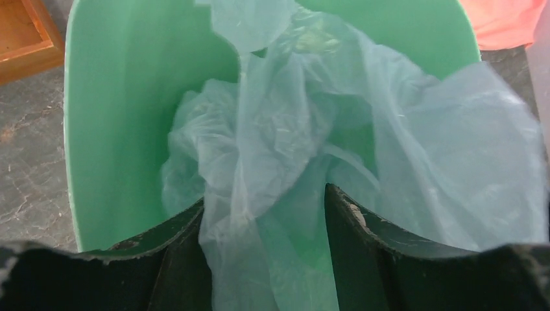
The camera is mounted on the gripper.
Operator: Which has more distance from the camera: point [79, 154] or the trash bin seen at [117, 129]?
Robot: trash bin seen at [117, 129]
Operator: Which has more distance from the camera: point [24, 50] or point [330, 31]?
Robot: point [24, 50]
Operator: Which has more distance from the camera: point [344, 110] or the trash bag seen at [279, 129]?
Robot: point [344, 110]
